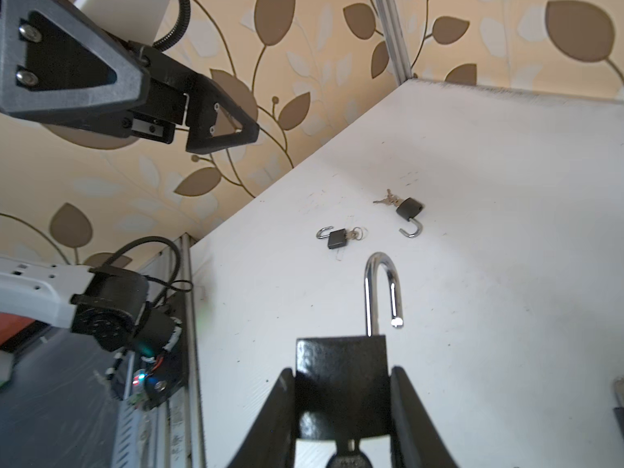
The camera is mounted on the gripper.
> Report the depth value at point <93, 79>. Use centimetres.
18.3 centimetres.
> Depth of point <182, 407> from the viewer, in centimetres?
40.5 centimetres.
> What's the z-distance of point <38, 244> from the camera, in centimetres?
66.5 centimetres.
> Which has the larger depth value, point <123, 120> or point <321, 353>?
Point <123, 120>.
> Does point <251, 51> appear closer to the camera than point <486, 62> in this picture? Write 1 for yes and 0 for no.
0
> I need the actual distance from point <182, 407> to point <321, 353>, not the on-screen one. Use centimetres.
40.4 centimetres.
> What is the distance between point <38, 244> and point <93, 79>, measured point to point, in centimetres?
66.7 centimetres.
